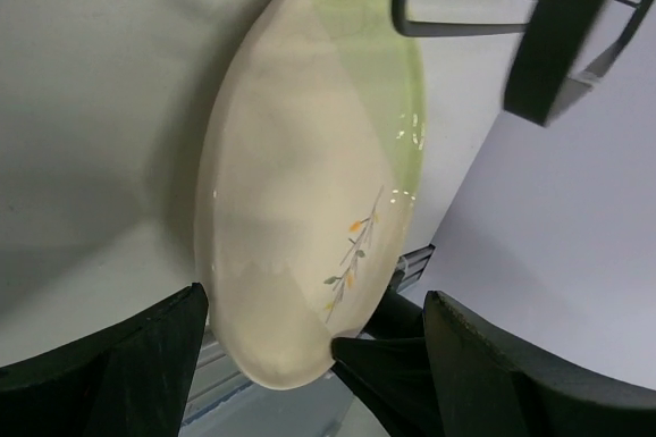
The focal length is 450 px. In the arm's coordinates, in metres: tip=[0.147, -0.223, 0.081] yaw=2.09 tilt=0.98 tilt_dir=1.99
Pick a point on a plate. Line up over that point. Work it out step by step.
Plate: pixel (313, 152)
Where the gripper would land: (210, 232)
Error right in the picture: about 0.078 m
Error up in the picture: about -0.027 m (as if seen from straight overhead; perspective puts the point's pixel above the landing spot)
Picture right, in the arm's axes = (cos(yaw), sin(yaw)) = (cos(2.09), sin(2.09)) = (-0.496, 0.868)
Picture up, in the arm's axes = (-sin(yaw), cos(yaw)) = (-0.868, -0.496)
Move = error right * picture right + error up * picture up = 0.078 * (-0.496, 0.868) + (-0.027) * (-0.868, -0.496) = (-0.015, 0.081) m
Target = tip + move = (0.147, -0.223) + (-0.015, 0.081) = (0.132, -0.142) m
Length of the move = sqrt((-0.015)^2 + 0.081^2) = 0.082 m
Lined up before moving (within 0.02 m)? 0.082 >= 0.02, so no
